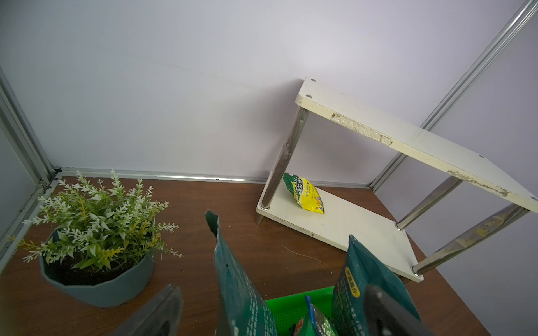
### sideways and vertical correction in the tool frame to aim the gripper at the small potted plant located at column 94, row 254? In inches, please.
8.2 inches left and 3.4 inches down

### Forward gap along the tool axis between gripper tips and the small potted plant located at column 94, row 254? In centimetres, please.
10.1 centimetres

